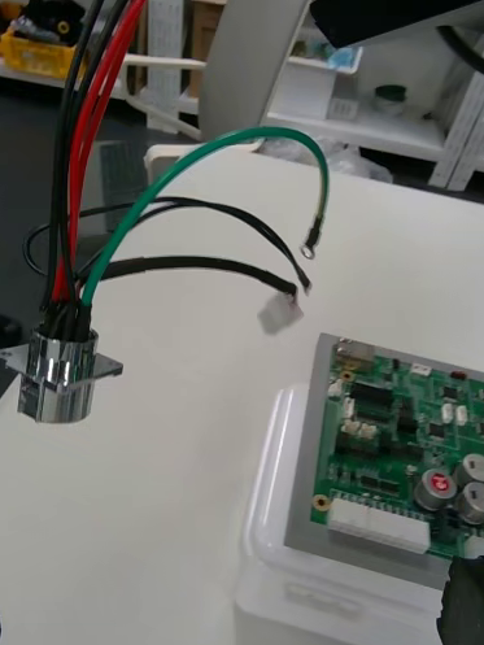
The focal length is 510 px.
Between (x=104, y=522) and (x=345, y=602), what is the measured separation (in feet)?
0.670

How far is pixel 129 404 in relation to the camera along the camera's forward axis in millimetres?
489

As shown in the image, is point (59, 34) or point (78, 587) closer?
point (78, 587)

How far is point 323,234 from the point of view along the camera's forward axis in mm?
760

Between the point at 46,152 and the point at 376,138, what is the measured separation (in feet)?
5.080

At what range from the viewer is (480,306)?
66.8 centimetres

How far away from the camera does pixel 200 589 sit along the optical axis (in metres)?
0.367

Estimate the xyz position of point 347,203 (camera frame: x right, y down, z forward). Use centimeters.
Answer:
(17.1, -19.4, 84.2)

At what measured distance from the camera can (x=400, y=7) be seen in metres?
0.170

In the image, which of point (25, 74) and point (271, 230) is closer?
point (271, 230)

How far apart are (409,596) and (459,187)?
2624 mm

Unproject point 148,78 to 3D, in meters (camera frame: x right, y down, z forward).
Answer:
(-0.438, -1.142, 2.415)

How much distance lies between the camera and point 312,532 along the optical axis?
26.4 centimetres

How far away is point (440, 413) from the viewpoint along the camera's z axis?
328 mm

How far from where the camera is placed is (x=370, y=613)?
0.284 meters

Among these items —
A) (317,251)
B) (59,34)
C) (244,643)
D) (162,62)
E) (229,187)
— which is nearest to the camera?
(244,643)

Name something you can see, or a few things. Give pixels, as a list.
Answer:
- flange (55, 374)

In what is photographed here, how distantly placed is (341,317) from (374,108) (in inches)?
92.12
